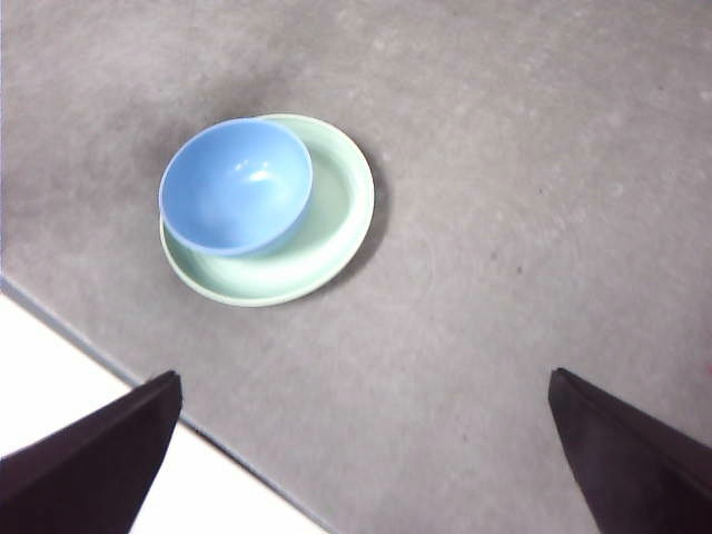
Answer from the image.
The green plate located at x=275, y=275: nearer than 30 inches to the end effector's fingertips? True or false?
true
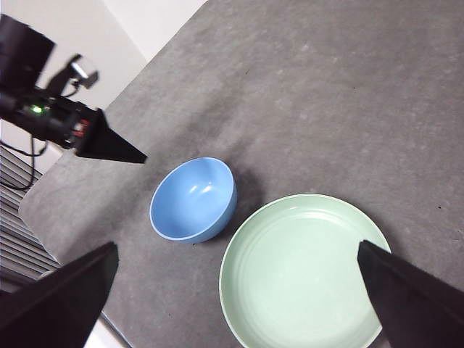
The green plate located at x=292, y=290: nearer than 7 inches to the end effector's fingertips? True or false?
false
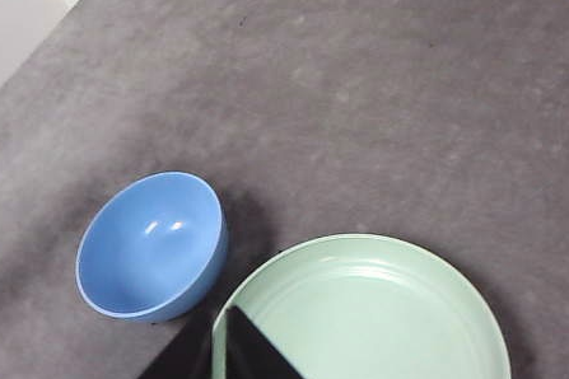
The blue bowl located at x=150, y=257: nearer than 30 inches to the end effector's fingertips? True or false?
true
